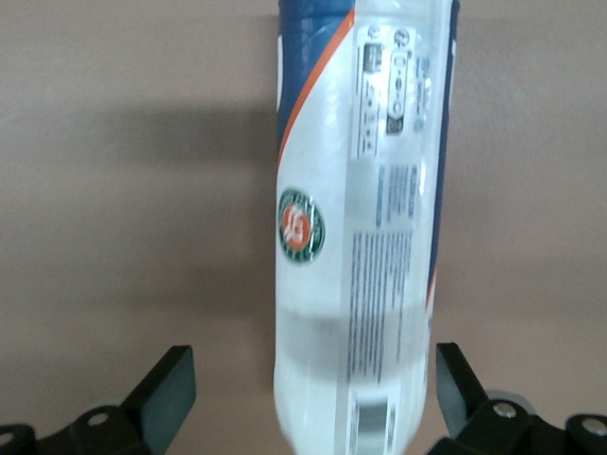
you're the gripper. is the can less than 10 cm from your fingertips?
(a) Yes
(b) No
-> (a)
